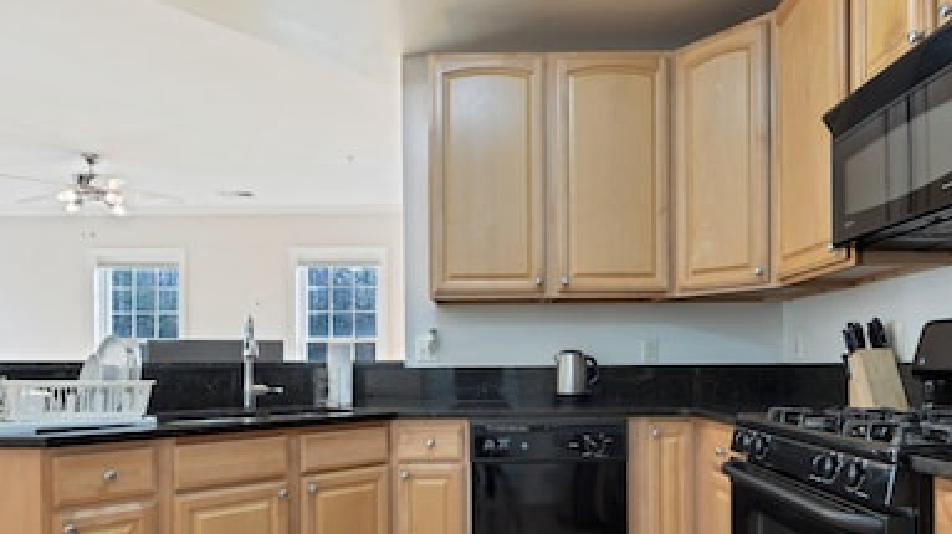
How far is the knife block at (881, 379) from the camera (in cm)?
249.2
